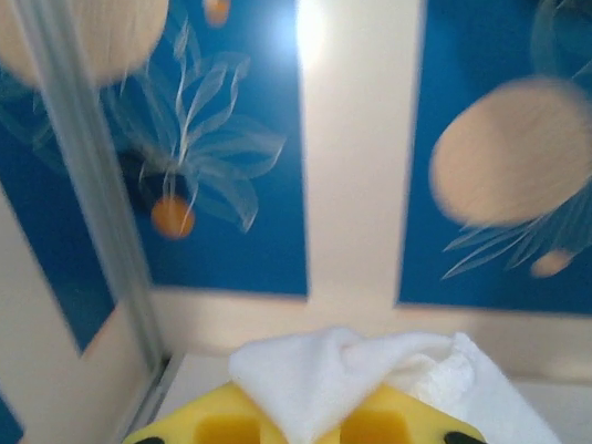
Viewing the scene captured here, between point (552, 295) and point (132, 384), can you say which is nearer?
point (552, 295)

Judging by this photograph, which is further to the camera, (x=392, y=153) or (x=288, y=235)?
(x=288, y=235)

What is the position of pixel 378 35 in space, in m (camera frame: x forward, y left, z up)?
(0.439, -0.084, 0.188)

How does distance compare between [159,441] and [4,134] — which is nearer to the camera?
[159,441]

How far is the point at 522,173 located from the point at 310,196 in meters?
0.247

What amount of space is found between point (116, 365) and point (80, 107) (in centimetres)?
37.6

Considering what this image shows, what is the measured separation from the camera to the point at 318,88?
0.476 meters

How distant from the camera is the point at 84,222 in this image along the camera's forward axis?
565 millimetres

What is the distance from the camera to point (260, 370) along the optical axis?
78 mm

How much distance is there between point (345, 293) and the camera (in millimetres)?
621

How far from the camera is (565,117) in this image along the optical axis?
451 mm

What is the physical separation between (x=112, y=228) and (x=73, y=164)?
0.107 meters

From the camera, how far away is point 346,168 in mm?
521

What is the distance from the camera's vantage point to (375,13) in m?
0.429

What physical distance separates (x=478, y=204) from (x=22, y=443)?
580 millimetres

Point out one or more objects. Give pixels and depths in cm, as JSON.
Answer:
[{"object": "white cloth", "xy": [342, 377], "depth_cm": 7.8}, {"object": "metal post", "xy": [86, 182], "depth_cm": 54.8}]

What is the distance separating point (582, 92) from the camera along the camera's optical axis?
43.6 centimetres

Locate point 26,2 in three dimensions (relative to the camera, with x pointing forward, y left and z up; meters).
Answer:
(0.439, 0.273, 0.222)
